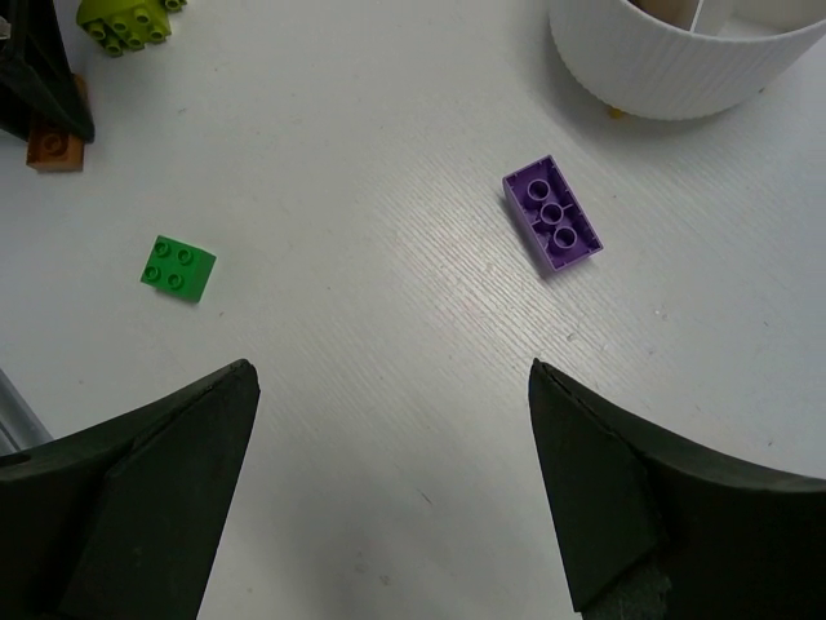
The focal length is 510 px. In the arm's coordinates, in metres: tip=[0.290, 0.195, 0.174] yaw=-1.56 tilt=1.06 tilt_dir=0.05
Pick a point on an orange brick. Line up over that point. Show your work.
Orange brick: at (56, 151)
Spot straight below the gripper: (422, 390)
Offset right in the picture ≈ -0.243 m
Offset up in the picture ≈ 0.156 m
Picture right, in the arm's axes = (cos(yaw), sin(yaw)) = (cos(-1.56), sin(-1.56)) = (0.011, -1.000)
Picture up, in the arm's axes = (-sin(yaw), cos(yaw)) = (1.000, 0.011)
Move = offset right · picture right + offset up · picture up = -0.243 · (0.011, -1.000) + 0.156 · (1.000, 0.011) = (0.153, 0.245) m
Target = tip + move = (0.290, 0.195) + (0.153, 0.245) = (0.443, 0.440) m
Length of the move = √(0.153² + 0.245²) = 0.289 m
Lined up before moving (within 0.02 m)? 0.289 ≥ 0.02, so no
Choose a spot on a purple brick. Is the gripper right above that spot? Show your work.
Purple brick: at (549, 213)
Spot straight below the gripper: (422, 390)
Offset right in the picture ≈ 0.077 m
Offset up in the picture ≈ 0.104 m
Picture right, in the arm's axes = (cos(yaw), sin(yaw)) = (cos(-1.56), sin(-1.56)) = (0.011, -1.000)
Picture up, in the arm's axes = (-sin(yaw), cos(yaw)) = (1.000, 0.011)
Move = offset right · picture right + offset up · picture up = 0.077 · (0.011, -1.000) + 0.104 · (1.000, 0.011) = (0.105, -0.076) m
Target = tip + move = (0.290, 0.195) + (0.105, -0.076) = (0.395, 0.119) m
Length of the move = √(0.105² + (-0.076)²) = 0.130 m
Lined up (within 0.02 m)? 0.130 ≥ 0.02, so no
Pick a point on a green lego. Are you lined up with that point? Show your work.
Green lego: at (178, 268)
Spot straight below the gripper: (422, 390)
Offset right in the picture ≈ -0.149 m
Offset up in the picture ≈ 0.074 m
Picture right, in the arm's axes = (cos(yaw), sin(yaw)) = (cos(-1.56), sin(-1.56)) = (0.011, -1.000)
Picture up, in the arm's axes = (-sin(yaw), cos(yaw)) = (1.000, 0.011)
Move = offset right · picture right + offset up · picture up = -0.149 · (0.011, -1.000) + 0.074 · (1.000, 0.011) = (0.072, 0.150) m
Target = tip + move = (0.290, 0.195) + (0.072, 0.150) = (0.362, 0.345) m
Length of the move = √(0.072² + 0.150²) = 0.166 m
Lined up (within 0.02 m)? 0.166 ≥ 0.02, so no
